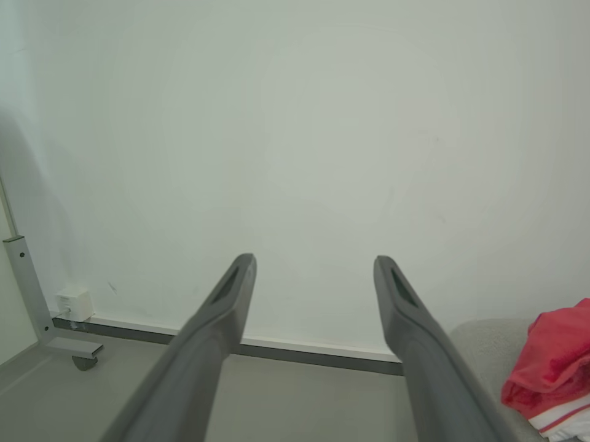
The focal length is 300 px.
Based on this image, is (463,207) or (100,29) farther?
(100,29)

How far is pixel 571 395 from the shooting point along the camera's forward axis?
0.23 meters

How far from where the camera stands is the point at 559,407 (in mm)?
231

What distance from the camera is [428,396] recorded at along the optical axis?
0.196 ft

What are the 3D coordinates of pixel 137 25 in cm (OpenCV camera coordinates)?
(-33.7, -42.1, 69.3)

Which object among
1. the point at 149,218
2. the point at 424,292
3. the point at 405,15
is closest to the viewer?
the point at 405,15

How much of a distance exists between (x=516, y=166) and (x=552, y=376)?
0.46 m

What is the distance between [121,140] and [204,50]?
1.005 feet

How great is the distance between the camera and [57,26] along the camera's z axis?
0.74 m

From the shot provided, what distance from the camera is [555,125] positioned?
0.52m

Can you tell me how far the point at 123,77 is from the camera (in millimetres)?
736

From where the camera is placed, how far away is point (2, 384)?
75.2 cm

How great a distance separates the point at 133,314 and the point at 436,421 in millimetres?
1042

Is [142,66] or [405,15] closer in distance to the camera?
[405,15]

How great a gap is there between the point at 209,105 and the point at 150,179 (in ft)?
0.81

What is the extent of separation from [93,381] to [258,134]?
0.77 meters

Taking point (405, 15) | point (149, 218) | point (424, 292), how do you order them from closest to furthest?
1. point (405, 15)
2. point (424, 292)
3. point (149, 218)

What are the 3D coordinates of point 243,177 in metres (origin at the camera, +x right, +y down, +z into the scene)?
(-0.118, -0.099, 0.718)

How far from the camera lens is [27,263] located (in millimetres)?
789

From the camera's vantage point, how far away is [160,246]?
83.1 centimetres

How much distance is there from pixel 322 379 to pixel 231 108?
0.69m

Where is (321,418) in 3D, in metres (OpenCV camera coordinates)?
(0.058, 0.446, 0.636)

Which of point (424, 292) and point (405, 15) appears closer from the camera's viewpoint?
point (405, 15)
